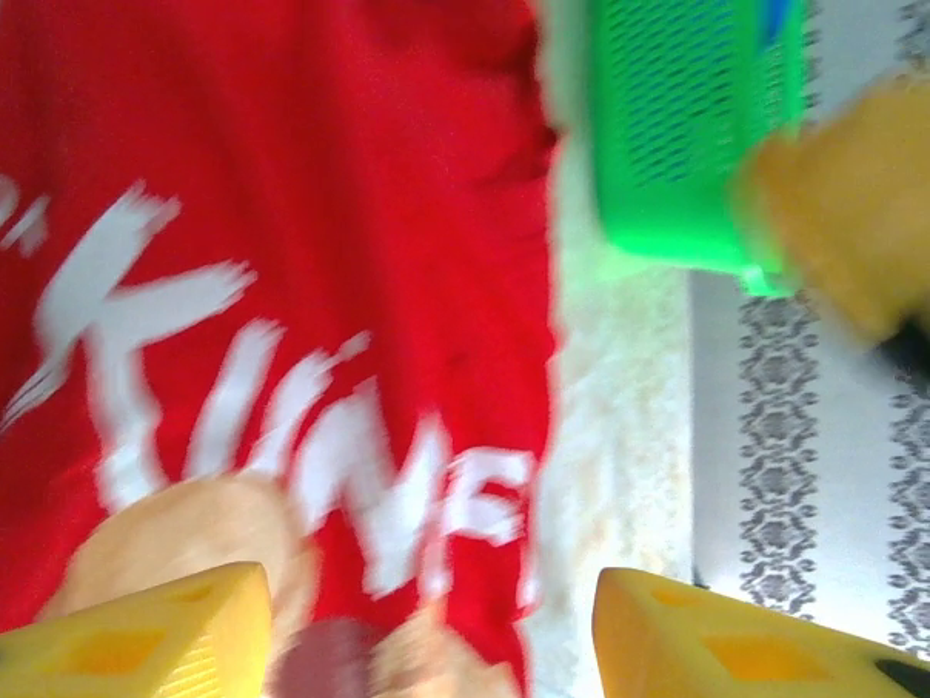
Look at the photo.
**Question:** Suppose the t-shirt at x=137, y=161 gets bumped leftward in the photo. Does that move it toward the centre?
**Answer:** no

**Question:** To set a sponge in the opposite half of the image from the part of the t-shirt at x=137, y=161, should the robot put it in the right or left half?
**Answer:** right

